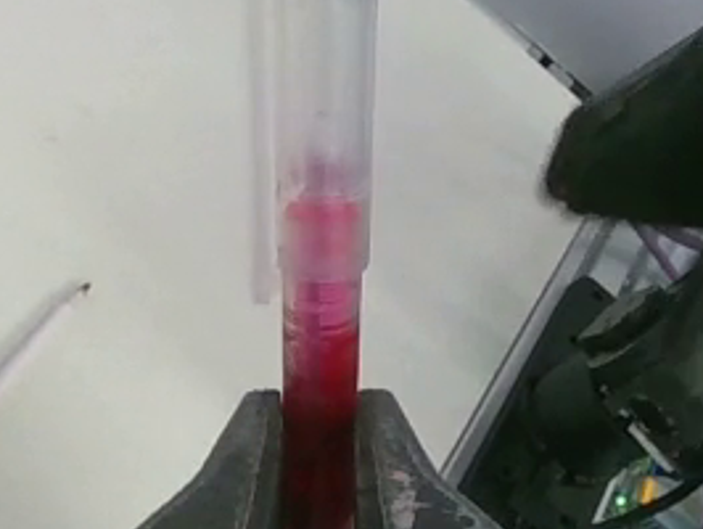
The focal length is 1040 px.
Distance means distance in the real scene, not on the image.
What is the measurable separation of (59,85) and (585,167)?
43.5 cm

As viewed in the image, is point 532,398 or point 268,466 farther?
point 532,398

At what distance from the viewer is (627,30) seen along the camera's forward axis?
0.746 metres

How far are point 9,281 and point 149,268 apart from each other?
67mm

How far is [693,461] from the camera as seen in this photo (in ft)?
1.499

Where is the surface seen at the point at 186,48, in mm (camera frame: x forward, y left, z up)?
(567, 91, 118)

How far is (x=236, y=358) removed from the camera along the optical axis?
0.496 meters

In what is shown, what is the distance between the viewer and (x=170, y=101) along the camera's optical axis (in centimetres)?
54.6

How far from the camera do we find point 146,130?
0.532 metres

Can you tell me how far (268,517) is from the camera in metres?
0.099

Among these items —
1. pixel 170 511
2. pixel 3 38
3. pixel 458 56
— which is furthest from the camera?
pixel 458 56

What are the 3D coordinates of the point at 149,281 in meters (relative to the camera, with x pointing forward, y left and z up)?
(0.492, 0.097, -0.008)

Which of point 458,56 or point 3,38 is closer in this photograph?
point 3,38

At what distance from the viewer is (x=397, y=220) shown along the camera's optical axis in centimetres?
58.2

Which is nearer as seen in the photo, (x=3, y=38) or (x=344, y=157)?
(x=344, y=157)

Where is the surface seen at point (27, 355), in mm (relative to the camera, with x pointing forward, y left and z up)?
(445, 141, -40)

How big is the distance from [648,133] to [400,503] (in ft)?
0.190

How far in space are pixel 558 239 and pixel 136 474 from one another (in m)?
0.310

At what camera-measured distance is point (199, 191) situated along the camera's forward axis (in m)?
0.529

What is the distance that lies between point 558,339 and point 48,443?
0.290m

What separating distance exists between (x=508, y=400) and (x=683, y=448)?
11.4 centimetres

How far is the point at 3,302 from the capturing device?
0.455m

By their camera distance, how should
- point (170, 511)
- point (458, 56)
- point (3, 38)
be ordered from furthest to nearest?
1. point (458, 56)
2. point (3, 38)
3. point (170, 511)
